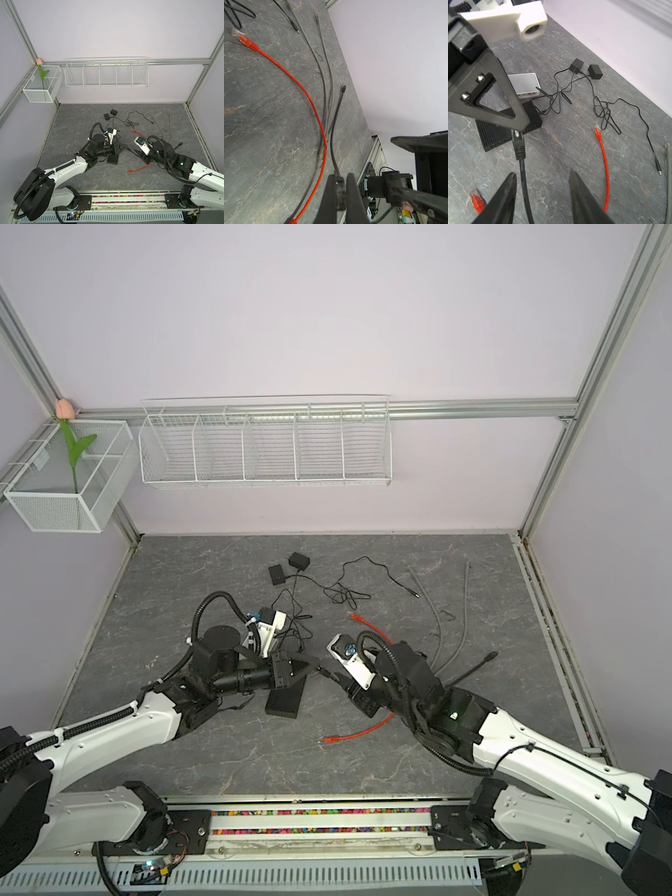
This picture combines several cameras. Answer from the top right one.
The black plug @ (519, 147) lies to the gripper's left.
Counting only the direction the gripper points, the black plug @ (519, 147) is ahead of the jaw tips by 5 cm.
